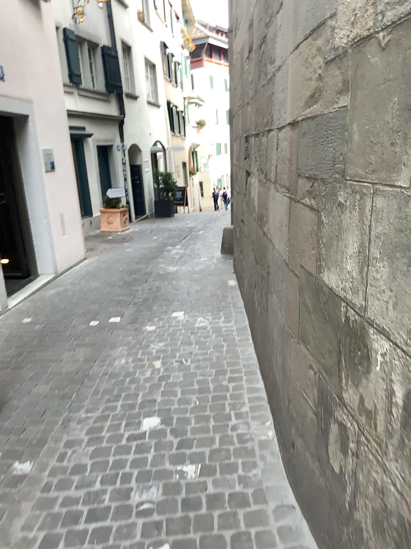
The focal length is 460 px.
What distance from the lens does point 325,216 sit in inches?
58.6

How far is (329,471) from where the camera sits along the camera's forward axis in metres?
1.57

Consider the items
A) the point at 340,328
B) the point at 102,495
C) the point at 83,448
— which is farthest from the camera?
the point at 83,448

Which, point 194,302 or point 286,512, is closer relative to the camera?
point 286,512

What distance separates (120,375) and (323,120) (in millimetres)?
2446

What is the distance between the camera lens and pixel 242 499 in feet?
6.59

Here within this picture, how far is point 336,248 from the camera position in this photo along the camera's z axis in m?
1.40

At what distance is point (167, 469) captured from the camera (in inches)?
88.3

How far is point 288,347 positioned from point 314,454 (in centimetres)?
52

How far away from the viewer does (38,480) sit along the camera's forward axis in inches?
89.2

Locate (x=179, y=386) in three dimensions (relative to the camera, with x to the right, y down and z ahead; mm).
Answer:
(-167, 791, 3082)

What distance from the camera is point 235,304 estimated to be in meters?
4.80

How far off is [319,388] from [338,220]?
637 mm

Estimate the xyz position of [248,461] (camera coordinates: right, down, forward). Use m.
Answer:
(0.22, 0.95, 2.25)

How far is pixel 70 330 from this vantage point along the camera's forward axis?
13.7 feet

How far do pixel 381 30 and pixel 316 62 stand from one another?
19.9 inches

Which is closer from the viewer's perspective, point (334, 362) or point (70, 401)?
point (334, 362)

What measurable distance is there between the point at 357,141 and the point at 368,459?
0.85 meters

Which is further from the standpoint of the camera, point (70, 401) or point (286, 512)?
point (70, 401)

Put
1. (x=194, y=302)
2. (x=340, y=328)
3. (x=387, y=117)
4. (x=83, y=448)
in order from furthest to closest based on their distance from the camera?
(x=194, y=302) → (x=83, y=448) → (x=340, y=328) → (x=387, y=117)

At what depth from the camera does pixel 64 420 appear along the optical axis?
2793 millimetres

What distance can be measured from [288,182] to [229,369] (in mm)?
1664

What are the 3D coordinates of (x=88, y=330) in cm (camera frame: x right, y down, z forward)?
(-110, 58, 430)
